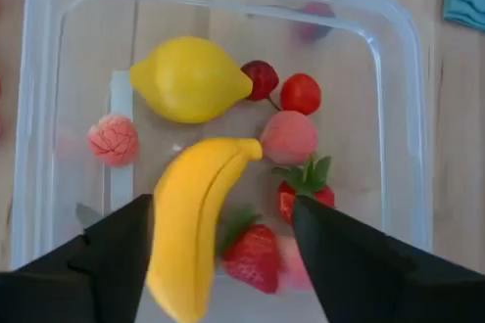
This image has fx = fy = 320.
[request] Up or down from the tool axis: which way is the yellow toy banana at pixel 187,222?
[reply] down
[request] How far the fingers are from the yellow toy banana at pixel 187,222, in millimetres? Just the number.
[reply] 43
